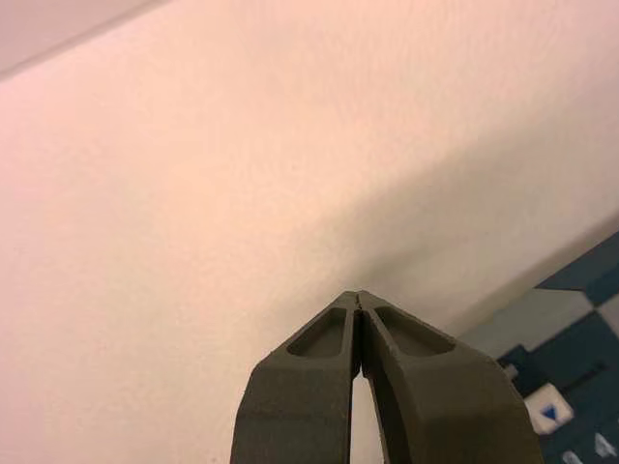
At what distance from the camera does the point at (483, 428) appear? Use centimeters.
Around 6.8 centimeters.
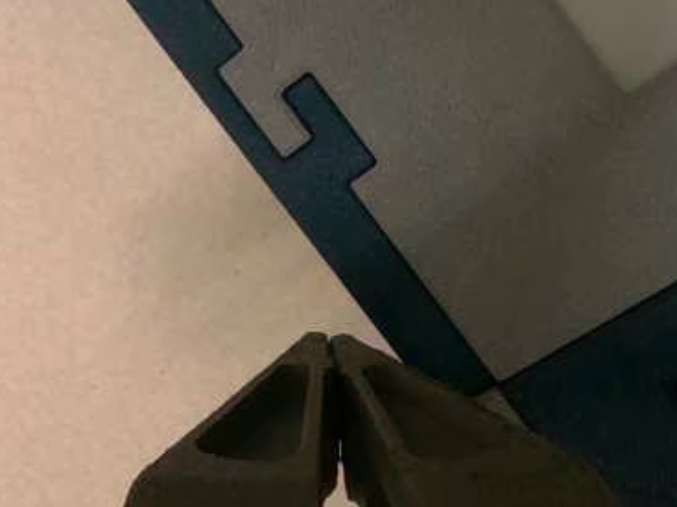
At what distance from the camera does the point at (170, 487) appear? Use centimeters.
Around 8.2 centimeters.
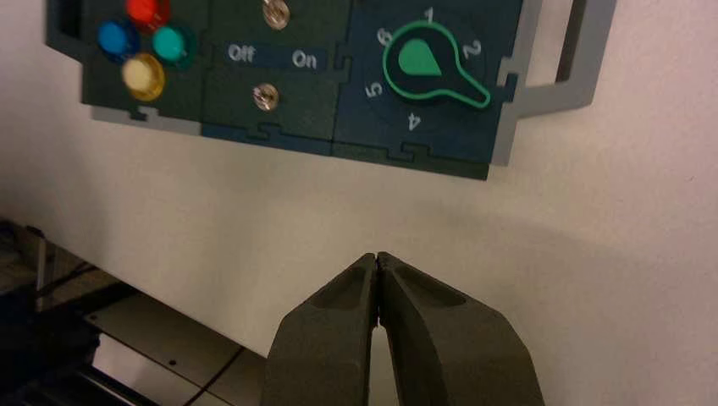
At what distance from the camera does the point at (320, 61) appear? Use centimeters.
Around 22.9 centimeters.
